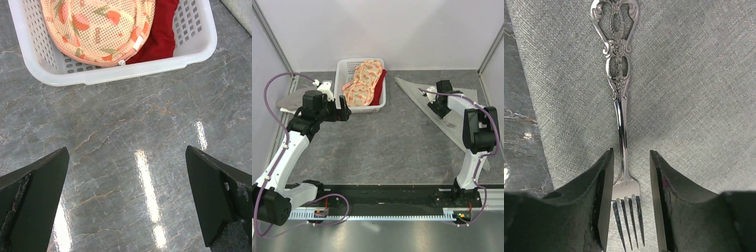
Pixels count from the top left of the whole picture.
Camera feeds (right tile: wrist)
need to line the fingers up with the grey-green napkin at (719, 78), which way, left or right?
right
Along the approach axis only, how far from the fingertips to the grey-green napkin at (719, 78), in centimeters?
4.4 centimeters
